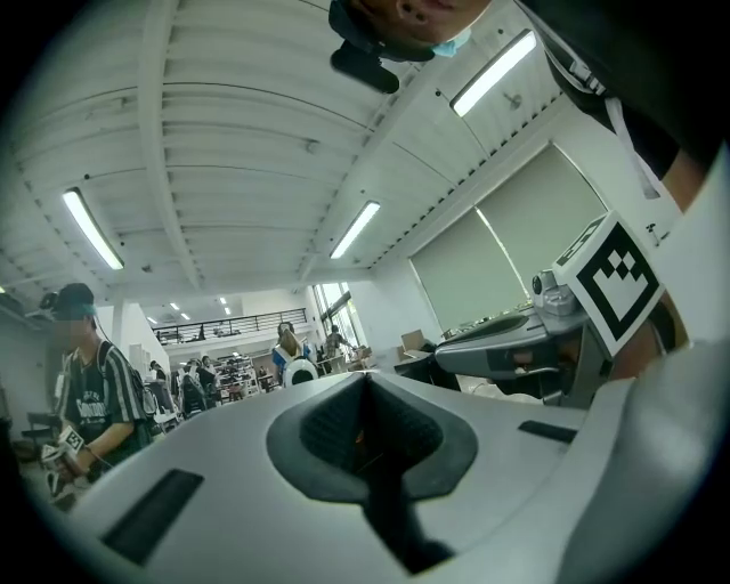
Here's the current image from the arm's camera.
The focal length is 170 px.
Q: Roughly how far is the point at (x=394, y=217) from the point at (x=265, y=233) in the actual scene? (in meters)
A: 2.23 m
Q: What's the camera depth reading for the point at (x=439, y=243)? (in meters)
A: 3.43 m
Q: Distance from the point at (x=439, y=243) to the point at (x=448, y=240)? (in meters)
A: 0.21 m
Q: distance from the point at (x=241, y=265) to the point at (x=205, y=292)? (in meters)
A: 0.91 m
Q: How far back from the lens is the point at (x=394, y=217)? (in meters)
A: 3.04 m
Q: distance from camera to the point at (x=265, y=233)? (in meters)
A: 2.30 m
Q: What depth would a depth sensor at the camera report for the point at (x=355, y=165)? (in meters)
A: 1.77 m
